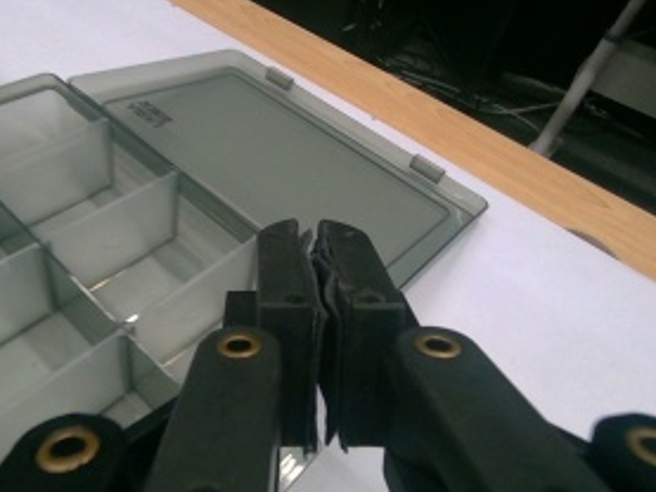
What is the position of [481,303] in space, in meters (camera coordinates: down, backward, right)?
(0.028, -0.261, 0.073)

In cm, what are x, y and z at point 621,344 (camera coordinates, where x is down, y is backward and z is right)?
(4.7, -26.5, 13.8)

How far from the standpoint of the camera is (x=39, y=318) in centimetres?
19.4

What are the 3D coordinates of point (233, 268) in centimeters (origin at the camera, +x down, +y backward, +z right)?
(0.9, -19.5, -3.7)

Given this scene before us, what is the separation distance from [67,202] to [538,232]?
255mm

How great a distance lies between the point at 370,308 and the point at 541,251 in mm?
244

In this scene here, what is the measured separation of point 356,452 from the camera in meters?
0.195

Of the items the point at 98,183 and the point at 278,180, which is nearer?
the point at 98,183

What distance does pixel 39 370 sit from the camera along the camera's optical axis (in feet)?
0.599

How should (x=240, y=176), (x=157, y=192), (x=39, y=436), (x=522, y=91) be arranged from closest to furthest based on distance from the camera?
1. (x=39, y=436)
2. (x=157, y=192)
3. (x=240, y=176)
4. (x=522, y=91)

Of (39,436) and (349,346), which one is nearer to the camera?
(39,436)

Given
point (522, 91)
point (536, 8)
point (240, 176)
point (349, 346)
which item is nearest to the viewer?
point (349, 346)

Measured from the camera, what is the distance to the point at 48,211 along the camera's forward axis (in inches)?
9.01

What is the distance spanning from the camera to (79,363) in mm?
147

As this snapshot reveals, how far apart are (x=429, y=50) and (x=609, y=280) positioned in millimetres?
1861

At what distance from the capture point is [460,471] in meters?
0.056

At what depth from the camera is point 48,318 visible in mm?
196

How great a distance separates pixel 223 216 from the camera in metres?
0.207

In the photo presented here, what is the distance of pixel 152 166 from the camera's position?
0.222 metres

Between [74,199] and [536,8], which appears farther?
[536,8]

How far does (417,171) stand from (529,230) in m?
0.070

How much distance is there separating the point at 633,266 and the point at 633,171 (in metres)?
1.583

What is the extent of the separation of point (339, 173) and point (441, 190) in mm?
60
